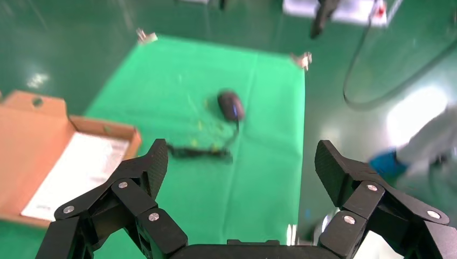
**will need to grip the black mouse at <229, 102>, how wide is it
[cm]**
Probably around 5.4 cm.

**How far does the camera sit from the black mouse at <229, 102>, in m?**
0.586 m.

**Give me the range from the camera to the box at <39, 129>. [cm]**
54.1 cm.

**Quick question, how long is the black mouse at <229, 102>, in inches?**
3.4 in.

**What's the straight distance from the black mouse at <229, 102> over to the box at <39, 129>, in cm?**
That's roughly 45.1 cm.

